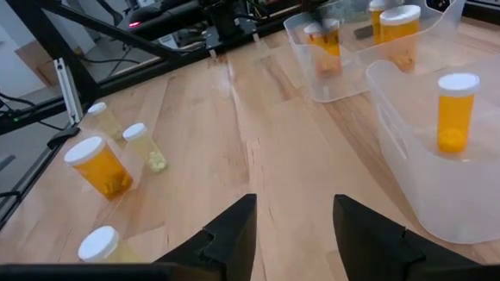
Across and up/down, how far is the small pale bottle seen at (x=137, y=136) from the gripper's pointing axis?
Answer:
Left 6.5 in, down 1.4 in
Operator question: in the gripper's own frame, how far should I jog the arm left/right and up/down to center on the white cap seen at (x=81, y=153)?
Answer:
Left 8.8 in, down 1.9 in
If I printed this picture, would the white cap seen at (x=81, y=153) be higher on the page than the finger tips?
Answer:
Yes
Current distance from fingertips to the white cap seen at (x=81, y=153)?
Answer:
11.8 in
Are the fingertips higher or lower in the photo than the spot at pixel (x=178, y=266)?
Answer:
Higher
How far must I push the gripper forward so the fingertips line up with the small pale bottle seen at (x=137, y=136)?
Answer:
8.3 in
